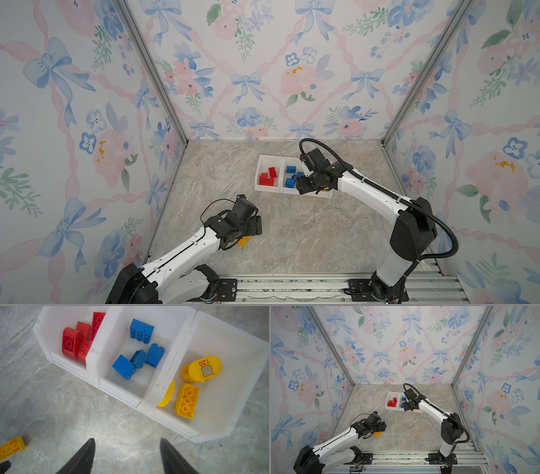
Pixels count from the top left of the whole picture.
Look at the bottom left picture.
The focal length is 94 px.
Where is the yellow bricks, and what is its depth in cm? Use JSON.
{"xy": [187, 400], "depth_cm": 20.1}
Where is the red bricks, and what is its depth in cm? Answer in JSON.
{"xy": [72, 340], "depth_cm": 21.2}
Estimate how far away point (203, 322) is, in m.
0.14
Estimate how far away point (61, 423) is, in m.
0.24
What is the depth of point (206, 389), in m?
0.21
